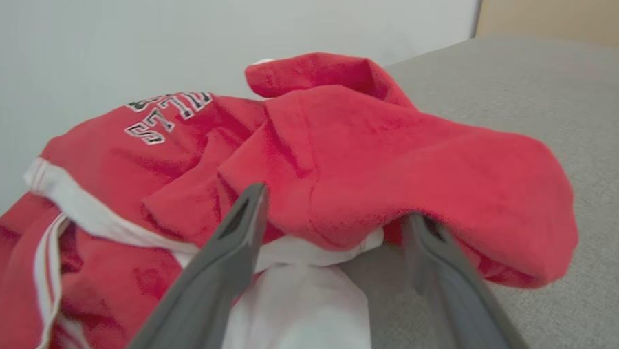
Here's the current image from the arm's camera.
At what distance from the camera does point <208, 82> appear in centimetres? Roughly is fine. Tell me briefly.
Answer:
Point <208, 82> sits about 61 centimetres away.
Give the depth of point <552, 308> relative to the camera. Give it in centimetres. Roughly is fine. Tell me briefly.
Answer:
I'd estimate 15 centimetres.
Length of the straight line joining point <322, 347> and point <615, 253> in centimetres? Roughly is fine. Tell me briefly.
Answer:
About 18 centimetres apart.
